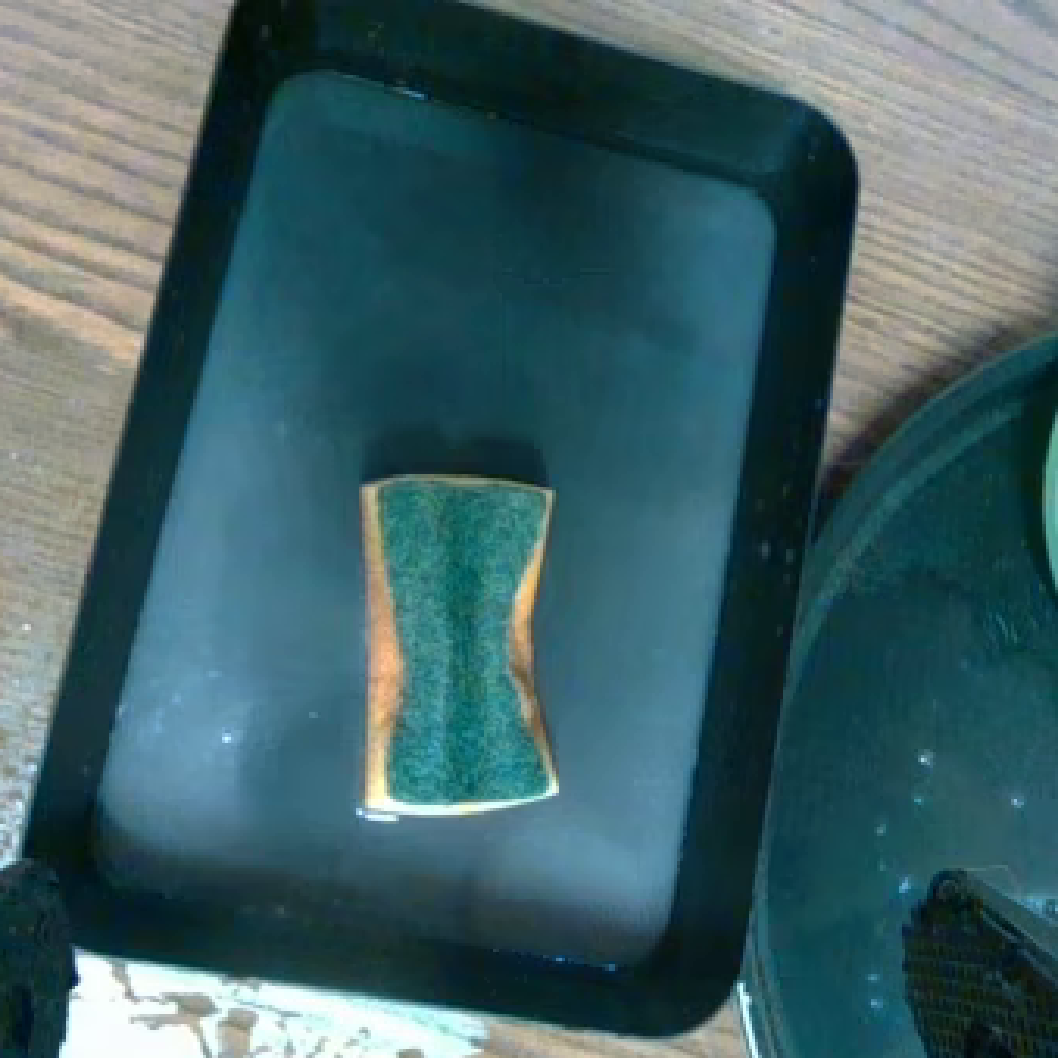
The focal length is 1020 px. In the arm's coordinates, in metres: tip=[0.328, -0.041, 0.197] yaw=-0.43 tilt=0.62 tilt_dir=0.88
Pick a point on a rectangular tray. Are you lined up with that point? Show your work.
Rectangular tray: at (204, 469)
Going straight down, the gripper lands at: (357, 780)
Error right in the picture ≈ -0.046 m
Error up in the picture ≈ 0.089 m
Picture right, in the arm's axes = (cos(yaw), sin(yaw)) = (cos(-0.43), sin(-0.43)) = (0.909, -0.417)
Picture up, in the arm's axes = (-sin(yaw), cos(yaw)) = (0.417, 0.909)
Move = error right * picture right + error up * picture up = -0.046 * (0.909, -0.417) + 0.089 * (0.417, 0.909) = (-0.005, 0.100) m
Target = tip + move = (0.328, -0.041) + (-0.005, 0.100) = (0.323, 0.059) m
Distance to move = sqrt((-0.005)^2 + 0.100^2) = 0.100 m
Lined up (within 0.02 m)? 0.100 >= 0.02, so no
